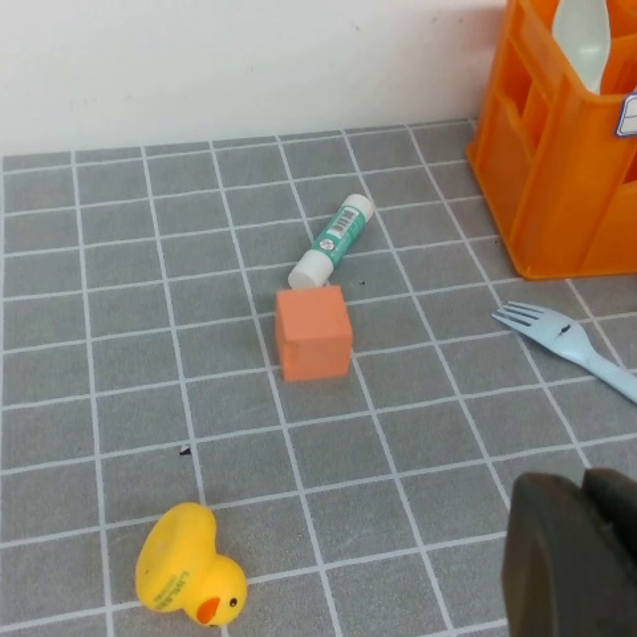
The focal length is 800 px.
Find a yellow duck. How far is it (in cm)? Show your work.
Pixel: (186, 563)
Edges: (142, 547), (245, 578)
Size in pixels = sqrt((245 - 142)^2 + (578 - 547)^2) = 108 px
Real size: about 4.8 cm
Distance = focal length * real size / size in pixels = 800 * 4.8 / 108 = 35.6 cm
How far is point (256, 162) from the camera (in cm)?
58.2
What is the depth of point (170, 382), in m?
0.450
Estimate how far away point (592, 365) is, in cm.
45.3
